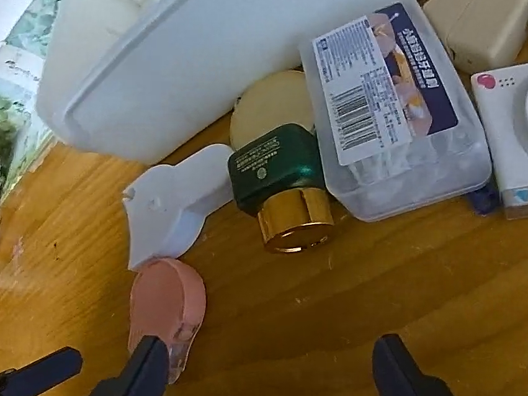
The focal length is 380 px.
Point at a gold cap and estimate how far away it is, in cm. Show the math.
Position in the image: (294, 219)
Edge pixels: (260, 227), (331, 213)
Size in the image = √((331 − 260)² + (227 − 213)²) = 72 px
Real size ≈ 2.8 cm
Depth = focal length × real size / size in the image = 380 × 2.8 / 72 = 14.8 cm
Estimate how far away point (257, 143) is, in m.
0.148
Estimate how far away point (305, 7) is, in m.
0.151
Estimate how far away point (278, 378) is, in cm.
16.6
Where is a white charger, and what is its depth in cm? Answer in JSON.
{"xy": [483, 14], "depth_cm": 11.8}
